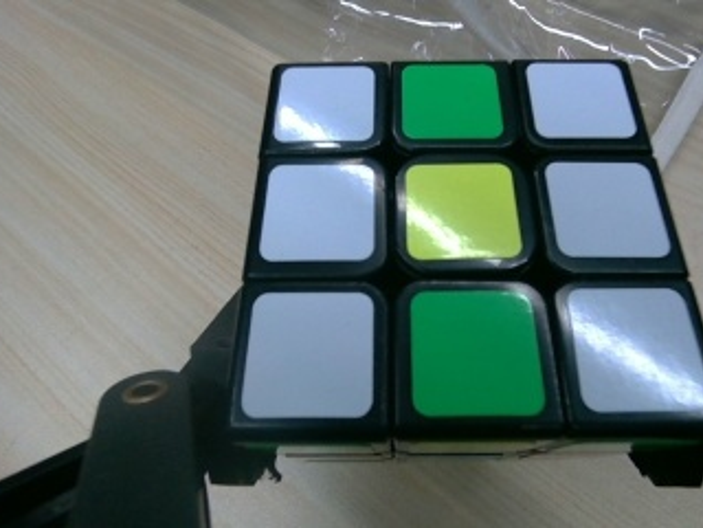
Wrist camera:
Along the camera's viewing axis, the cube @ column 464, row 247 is 7.4 centimeters out.
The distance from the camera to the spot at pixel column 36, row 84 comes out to 22.9 centimeters.
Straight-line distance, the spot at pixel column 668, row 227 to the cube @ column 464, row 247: 3.3 centimeters.
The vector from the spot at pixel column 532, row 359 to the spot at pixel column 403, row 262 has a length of 2.4 centimeters.
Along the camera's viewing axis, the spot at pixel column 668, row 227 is 7.1 centimeters out.
